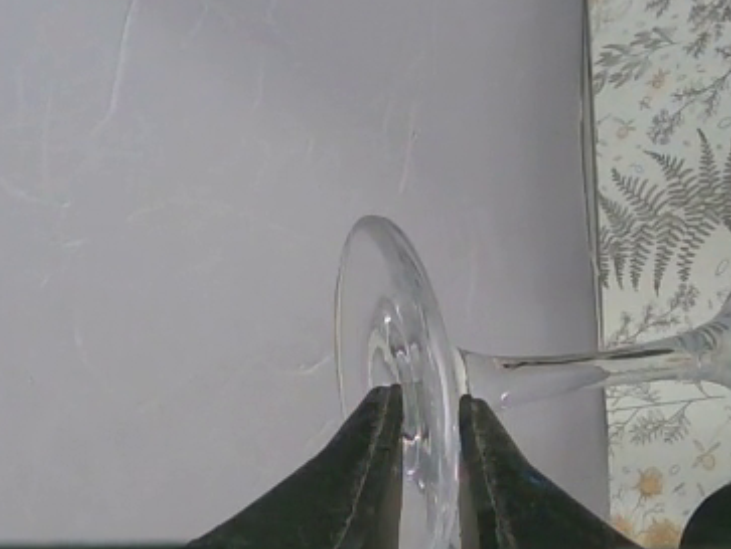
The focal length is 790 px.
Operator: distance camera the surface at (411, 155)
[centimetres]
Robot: About 53.5 centimeters
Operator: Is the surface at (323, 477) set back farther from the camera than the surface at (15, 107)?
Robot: No
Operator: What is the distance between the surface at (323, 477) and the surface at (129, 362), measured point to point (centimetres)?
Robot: About 33.5 centimeters
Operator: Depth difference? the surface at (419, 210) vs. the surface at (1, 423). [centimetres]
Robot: About 15.5 centimeters
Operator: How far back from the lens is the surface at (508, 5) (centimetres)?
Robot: About 60.4 centimeters
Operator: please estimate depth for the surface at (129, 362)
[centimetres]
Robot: About 41.3 centimeters
